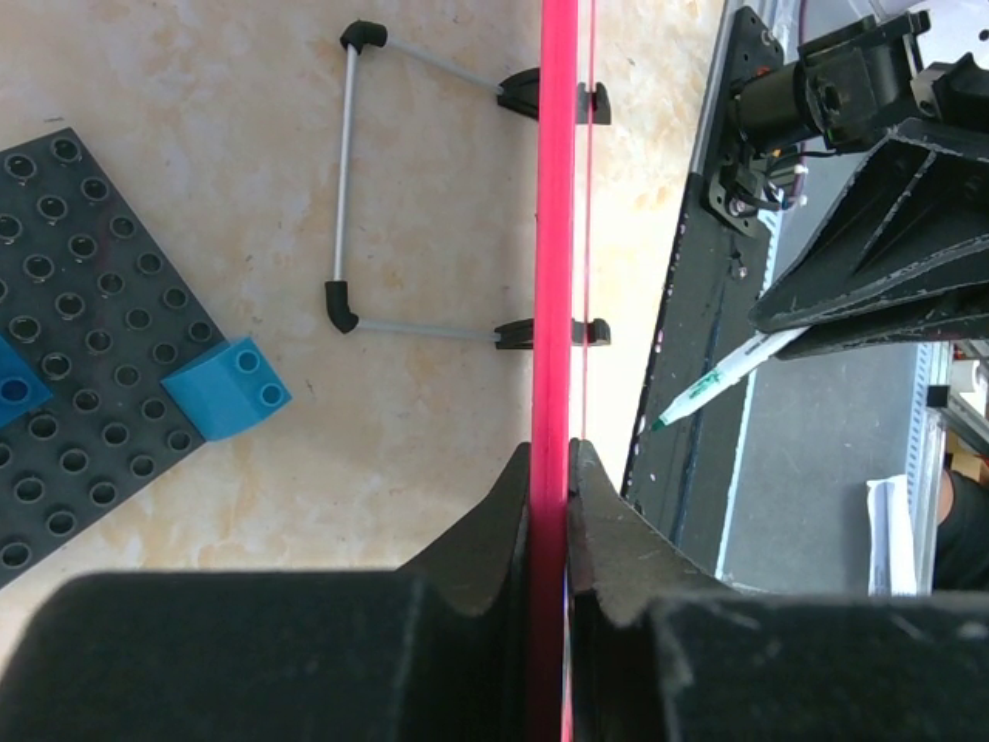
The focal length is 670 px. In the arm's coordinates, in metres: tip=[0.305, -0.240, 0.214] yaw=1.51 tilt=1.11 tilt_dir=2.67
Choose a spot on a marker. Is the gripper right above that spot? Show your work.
Marker: pixel (761, 347)
Where the gripper would land: (273, 442)
Gap right in the image: about 0.118 m
Gap up in the image: about 0.037 m
Image right, in the arm's axes = (cos(yaw), sin(yaw)) = (cos(1.51), sin(1.51)) = (0.061, 0.998)
Image up, in the arm's axes = (-sin(yaw), cos(yaw)) = (-0.998, 0.061)
Move = gap right * image right + gap up * image up = 0.118 * (0.061, 0.998) + 0.037 * (-0.998, 0.061) = (-0.030, 0.120) m
Goal = tip + move = (0.305, -0.240) + (-0.030, 0.120) = (0.275, -0.120) m
Distance to move = sqrt((-0.030)^2 + 0.120^2) = 0.124 m
Lined up (within 0.02 m)? 0.124 >= 0.02, so no
